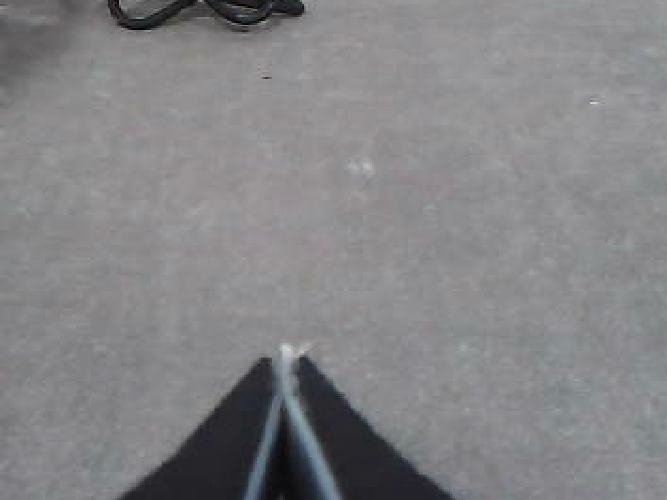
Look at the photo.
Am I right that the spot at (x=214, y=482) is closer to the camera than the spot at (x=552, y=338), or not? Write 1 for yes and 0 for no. 1
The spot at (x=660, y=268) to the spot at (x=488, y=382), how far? 114 millimetres
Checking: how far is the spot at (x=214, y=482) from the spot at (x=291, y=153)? 342 millimetres
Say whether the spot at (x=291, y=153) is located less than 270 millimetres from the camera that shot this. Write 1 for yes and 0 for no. 0
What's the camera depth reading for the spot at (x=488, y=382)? 306 millimetres
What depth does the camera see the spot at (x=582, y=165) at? 440 millimetres
